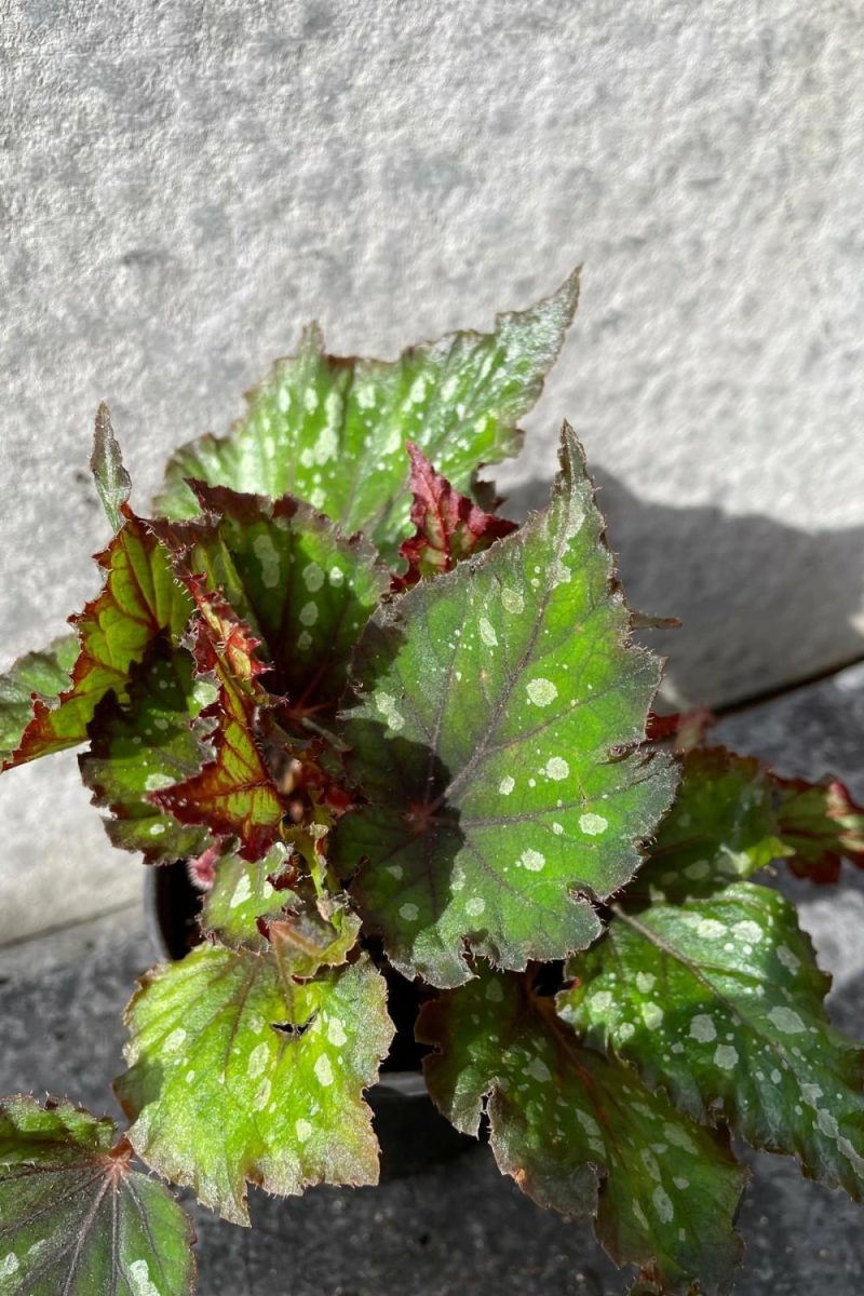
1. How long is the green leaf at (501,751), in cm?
15 centimeters.
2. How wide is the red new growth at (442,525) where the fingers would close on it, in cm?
4 centimeters.
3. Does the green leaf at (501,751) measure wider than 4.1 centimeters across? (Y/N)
Y.
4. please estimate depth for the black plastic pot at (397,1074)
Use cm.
56 centimeters.
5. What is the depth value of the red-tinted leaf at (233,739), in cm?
47 centimeters.
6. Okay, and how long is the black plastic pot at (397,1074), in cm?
14 centimeters.
